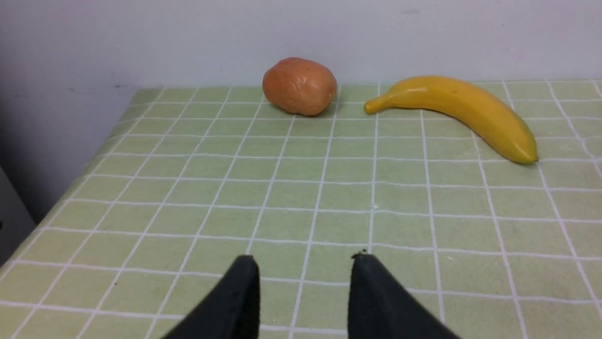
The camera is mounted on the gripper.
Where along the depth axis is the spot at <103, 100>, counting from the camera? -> 64.5 centimetres
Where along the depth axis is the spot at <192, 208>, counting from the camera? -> 39.9 centimetres
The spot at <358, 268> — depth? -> 10.6 centimetres
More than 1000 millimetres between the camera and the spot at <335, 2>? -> no
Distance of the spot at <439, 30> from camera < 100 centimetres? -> yes
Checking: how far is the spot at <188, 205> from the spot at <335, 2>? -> 28.0 centimetres
